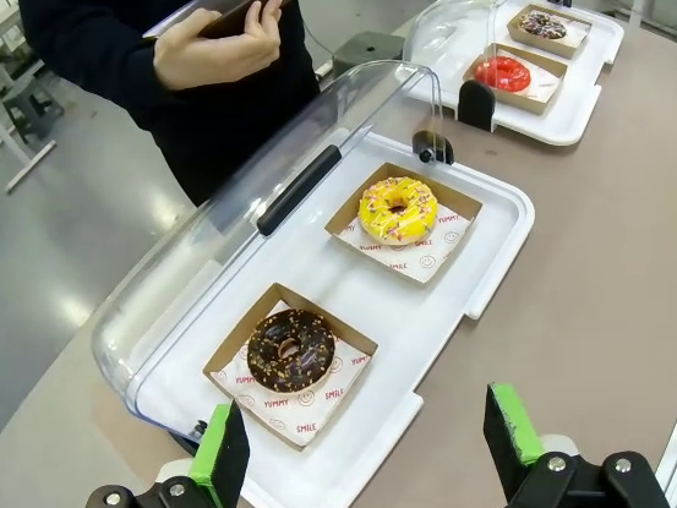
Operator: What's the camera depth reading for the spot at pixel (x=325, y=7) (inches)? Digits only.
Robot: 106.5
Operator: Measure the spot at pixel (x=168, y=213) to the spot at pixel (x=440, y=322), straight line. [inches] Digits only.
Robot: 69.4
Operator: How far apart are the spot at pixel (x=325, y=7) and the spot at pixel (x=202, y=274) in real space, point to point (inches)? Digits only.
Robot: 114.7
Operator: The spot at pixel (x=202, y=274) or the spot at pixel (x=12, y=337): which one is farther away from the camera?
Robot: spot at pixel (x=12, y=337)
Operator: How far is the spot at pixel (x=168, y=213) from me, looking through this camera (inches)? Digits only.
Robot: 76.8
Operator: How far is the spot at pixel (x=306, y=135) from where the picture was taken (inches)? Digits only.
Robot: 15.7
Operator: Tell me the distance from the viewpoint to the spot at pixel (x=61, y=381). [inches] Digits only.
Robot: 20.0
